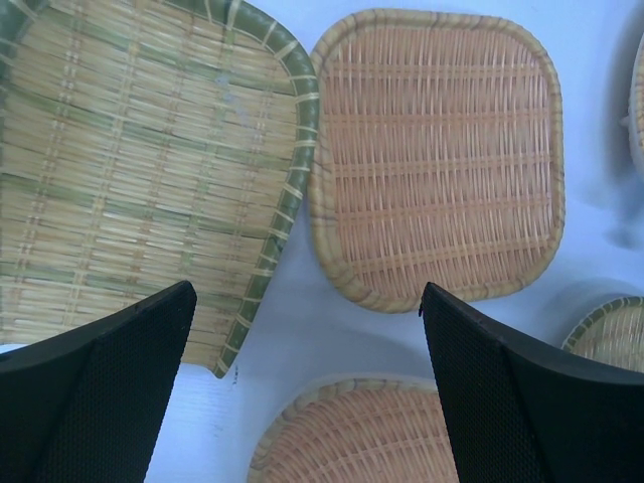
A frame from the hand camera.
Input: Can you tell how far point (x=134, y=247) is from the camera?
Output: I'd estimate 222 millimetres.
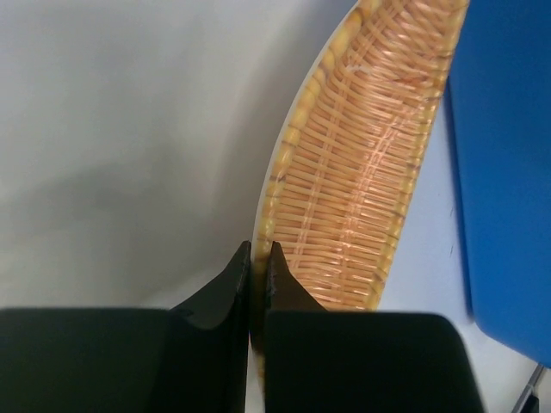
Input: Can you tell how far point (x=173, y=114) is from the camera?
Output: I'd estimate 134 millimetres.
